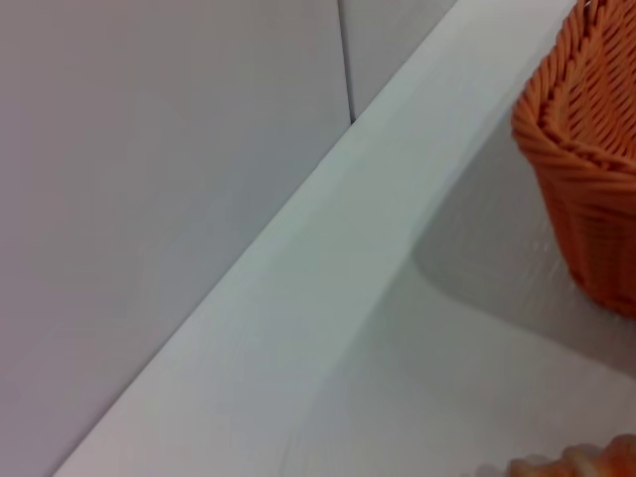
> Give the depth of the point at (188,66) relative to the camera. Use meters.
About 0.230 meters.
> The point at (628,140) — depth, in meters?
About 0.286 meters.
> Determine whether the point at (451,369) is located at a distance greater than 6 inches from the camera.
Yes.
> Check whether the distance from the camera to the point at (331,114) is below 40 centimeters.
Yes.
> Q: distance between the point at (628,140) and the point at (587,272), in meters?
About 0.090 meters.
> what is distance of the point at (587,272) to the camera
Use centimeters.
About 23.3 centimeters.
